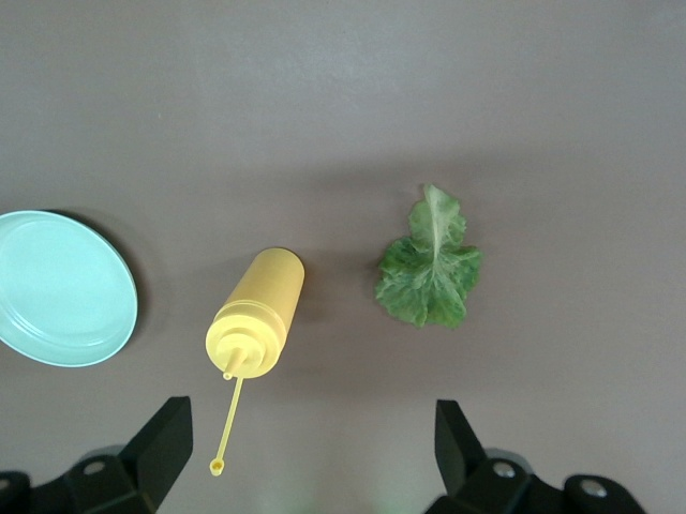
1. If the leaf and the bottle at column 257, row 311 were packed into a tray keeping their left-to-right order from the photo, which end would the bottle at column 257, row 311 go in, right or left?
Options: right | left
left
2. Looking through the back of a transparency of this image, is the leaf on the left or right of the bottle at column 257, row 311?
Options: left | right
left
